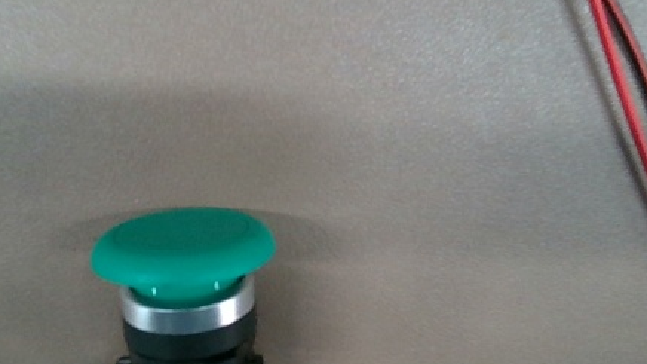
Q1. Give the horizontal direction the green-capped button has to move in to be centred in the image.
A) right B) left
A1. A

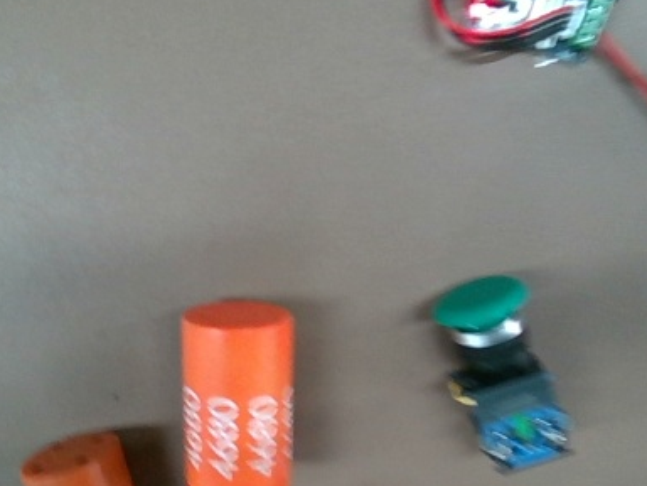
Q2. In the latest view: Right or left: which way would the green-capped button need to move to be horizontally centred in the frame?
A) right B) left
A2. B

